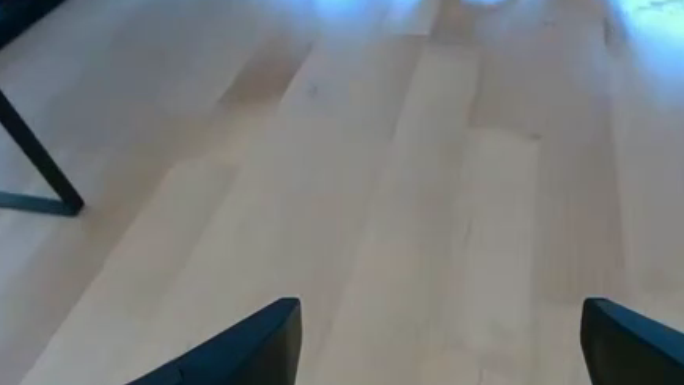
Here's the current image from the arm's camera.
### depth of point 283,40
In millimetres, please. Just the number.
448

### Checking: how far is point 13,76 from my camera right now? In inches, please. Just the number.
18.0

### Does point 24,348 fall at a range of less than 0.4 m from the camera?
Yes

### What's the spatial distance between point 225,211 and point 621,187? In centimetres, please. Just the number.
23.4

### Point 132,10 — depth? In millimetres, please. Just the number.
520

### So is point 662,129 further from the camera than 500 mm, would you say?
No

